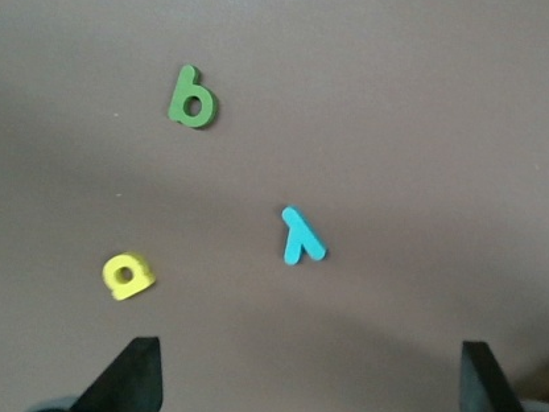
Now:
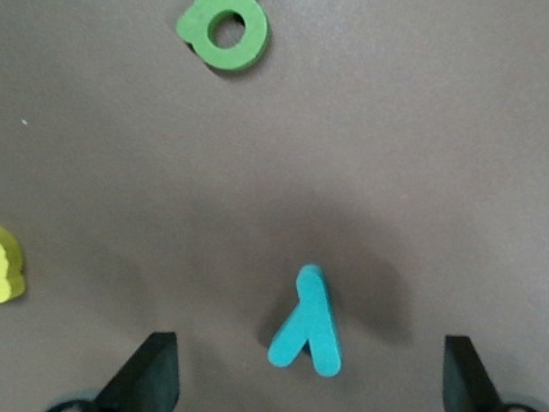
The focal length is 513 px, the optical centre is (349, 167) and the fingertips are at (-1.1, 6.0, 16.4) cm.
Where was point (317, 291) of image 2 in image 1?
[294, 217]
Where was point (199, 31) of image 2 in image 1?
[180, 112]
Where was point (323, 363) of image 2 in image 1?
[315, 253]
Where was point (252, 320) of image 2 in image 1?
[271, 246]
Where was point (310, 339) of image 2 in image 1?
[302, 243]
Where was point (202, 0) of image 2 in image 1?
[175, 96]
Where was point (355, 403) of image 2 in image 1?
[348, 272]
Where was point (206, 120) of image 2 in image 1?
[203, 155]
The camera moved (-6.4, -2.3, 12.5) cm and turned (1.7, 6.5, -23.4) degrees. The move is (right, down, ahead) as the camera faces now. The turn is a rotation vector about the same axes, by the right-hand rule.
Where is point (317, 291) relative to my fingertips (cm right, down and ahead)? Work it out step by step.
Match in image 1: (294, 217)
Lens distortion: small
Corrected for the turn = (294, 217) rotated by (-1.7, -6.5, 23.4) degrees = (217, 195)
Disparity in x = 217 - 317 = -100 px
Pixels from centre = 217 - 349 = -132 px
Depth = (focal length · move right - pixels from centre · move ahead) / disparity = (513 · (-6.4) - (-132) · 12.5) / (-100) = (-3283.2 - (-1650)) / (-100) = -1633.2 / (-100) = 16.3 cm
Right of the camera = (x - centre x) · depth / focal length = (317 - 349) · 16.3 / 513 = -1.0 cm
Down from the camera = (y - centre y) · depth / focal length = (291 - 167) · 16.3 / 513 = 3.9 cm
From the fingertips = (right, down, depth) - fingertips = (-1.0, 3.9, 16.3) - (-1.1, 6.0, 16.4) = (0.1, -2.1, -0.1) cm
Between the fingers? no
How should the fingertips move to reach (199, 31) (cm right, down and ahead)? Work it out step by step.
Match in image 1: (180, 112)
Lens distortion: small
Corrected for the turn = (180, 112) rotated by (-1.7, -6.5, 23.4) degrees = (150, 48)
Disparity in x = 150 - 199 = -49 px
Pixels from centre = 150 - 349 = -199 px
Depth = (focal length · move right - pixels from centre · move ahead) / disparity = (513 · (-6.4) - (-199) · 12.5) / (-49) = (-3283.2 - (-2487.5)) / (-49) = -795.7 / (-49) = 16.2 cm
Right of the camera = (x - centre x) · depth / focal length = (199 - 349) · 16.2 / 513 = -4.7 cm
Down from the camera = (y - centre y) · depth / focal length = (31 - 167) · 16.2 / 513 = -4.3 cm
From the fingertips = (right, down, depth) - fingertips = (-4.7, -4.3, 16.2) - (-1.1, 6.0, 16.4) = (-3.6, -10.3, -0.2) cm
Between the fingers? no
